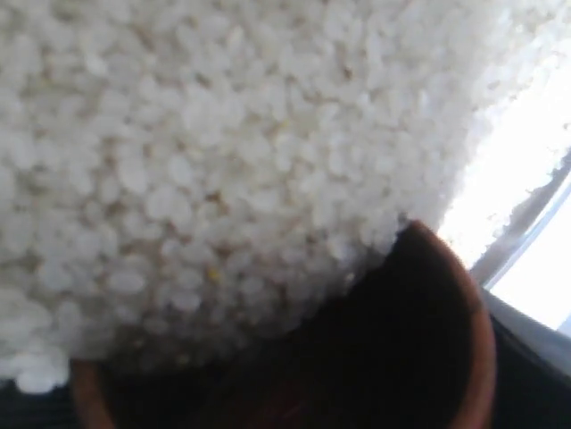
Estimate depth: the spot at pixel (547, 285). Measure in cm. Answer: Around 31.4 centimeters.
